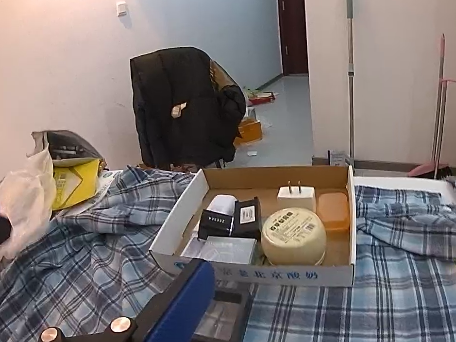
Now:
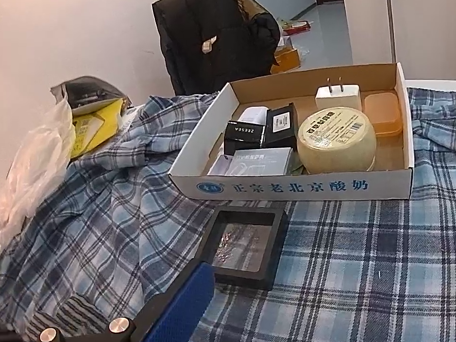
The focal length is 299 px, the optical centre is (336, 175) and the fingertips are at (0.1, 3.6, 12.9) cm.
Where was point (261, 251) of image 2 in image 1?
[230, 324]
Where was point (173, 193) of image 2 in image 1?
[149, 265]
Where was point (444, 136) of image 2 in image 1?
[384, 232]
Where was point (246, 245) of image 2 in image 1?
[217, 317]
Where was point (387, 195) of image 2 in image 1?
[333, 283]
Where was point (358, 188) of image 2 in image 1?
[309, 278]
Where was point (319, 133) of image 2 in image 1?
[280, 231]
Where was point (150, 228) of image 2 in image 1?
[131, 294]
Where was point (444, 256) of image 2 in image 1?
[379, 332]
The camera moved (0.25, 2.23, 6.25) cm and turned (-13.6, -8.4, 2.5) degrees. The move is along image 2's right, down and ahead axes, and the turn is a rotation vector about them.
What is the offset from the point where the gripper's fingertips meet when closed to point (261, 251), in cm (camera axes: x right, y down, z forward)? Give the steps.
In image 1: (230, 324)
Lens distortion: too large to triangulate
Depth by eye ≈ 23.9 cm
Right of the camera ≈ -6.3 cm
Down from the camera ≈ 6.4 cm
Offset = (right, down, depth) − fingertips = (-6.3, 6.4, 23.9) − (0.1, 3.6, 12.9) = (-6.4, 2.8, 11.0) cm
If I closed now, would that point be between the fingertips? no
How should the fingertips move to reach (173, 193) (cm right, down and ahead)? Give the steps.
In image 1: (149, 265)
Lens distortion: too large to triangulate
Depth by eye ≈ 31.4 cm
Right of the camera ≈ -19.2 cm
Down from the camera ≈ 2.1 cm
Offset = (right, down, depth) − fingertips = (-19.2, 2.1, 31.4) − (0.1, 3.6, 12.9) = (-19.3, -1.5, 18.5) cm
If I closed now, would that point be between the fingertips? no
